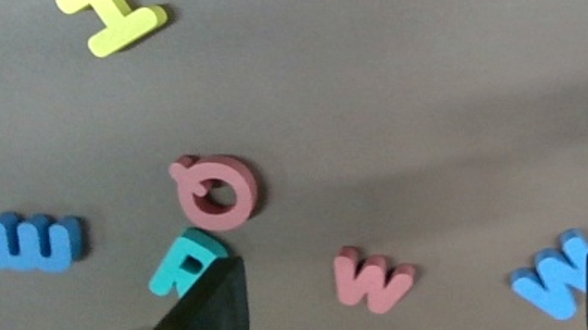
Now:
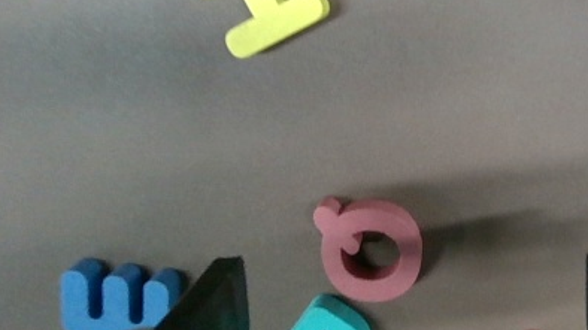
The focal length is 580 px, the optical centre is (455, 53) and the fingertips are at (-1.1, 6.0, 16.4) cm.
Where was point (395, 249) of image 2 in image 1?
[233, 192]
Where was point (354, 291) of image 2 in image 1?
[205, 223]
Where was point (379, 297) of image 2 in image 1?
[224, 227]
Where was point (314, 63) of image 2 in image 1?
[163, 57]
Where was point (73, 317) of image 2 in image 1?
out of view
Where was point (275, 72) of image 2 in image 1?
[132, 65]
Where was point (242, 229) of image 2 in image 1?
[123, 181]
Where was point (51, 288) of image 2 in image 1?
out of view
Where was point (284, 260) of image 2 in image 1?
[158, 203]
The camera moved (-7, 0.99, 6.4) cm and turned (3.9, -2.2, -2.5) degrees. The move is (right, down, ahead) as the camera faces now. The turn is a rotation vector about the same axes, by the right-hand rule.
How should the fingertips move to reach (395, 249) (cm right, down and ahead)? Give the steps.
Same point in image 1: (233, 192)
Lens distortion: small
Without the rotation = (233, 192) rotated by (-3.9, 2.2, 2.5) degrees = (248, 223)
Disparity in x = 248 − 395 = -147 px
Pixels from centre = 248 − 455 = -207 px
Depth = (focal length × move right − pixels from centre × move ahead) / disparity = (580 × (-7) − (-207) × 6.4) / (-147) = (-4060 − (-1324.8)) / (-147) = -2735.2 / (-147) = 18.6 cm
Right of the camera = (x − centre x) × depth / focal length = (395 − 455) × 18.6 / 580 = -1.9 cm
Down from the camera = (y − centre y) × depth / focal length = (249 − 53) × 18.6 / 580 = 6.3 cm
Offset = (right, down, depth) − fingertips = (-1.9, 6.3, 18.6) − (-1.1, 6.0, 16.4) = (-0.8, 0.3, 2.2) cm
Between the fingers? no
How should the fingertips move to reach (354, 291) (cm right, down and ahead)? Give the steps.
Same point in image 1: (205, 223)
Lens distortion: small
Without the rotation = (205, 223) rotated by (-3.9, 2.2, 2.5) degrees = (218, 253)
Disparity in x = 218 − 354 = -136 px
Pixels from centre = 218 − 455 = -237 px
Depth = (focal length × move right − pixels from centre × move ahead) / disparity = (580 × (-7) − (-237) × 6.4) / (-136) = (-4060 − (-1516.8)) / (-136) = -2543.2 / (-136) = 18.7 cm
Right of the camera = (x − centre x) × depth / focal length = (354 − 455) × 18.7 / 580 = -3.3 cm
Down from the camera = (y − centre y) × depth / focal length = (291 − 53) × 18.7 / 580 = 7.7 cm
Offset = (right, down, depth) − fingertips = (-3.3, 7.7, 18.7) − (-1.1, 6.0, 16.4) = (-2.2, 1.7, 2.3) cm
Between the fingers? no
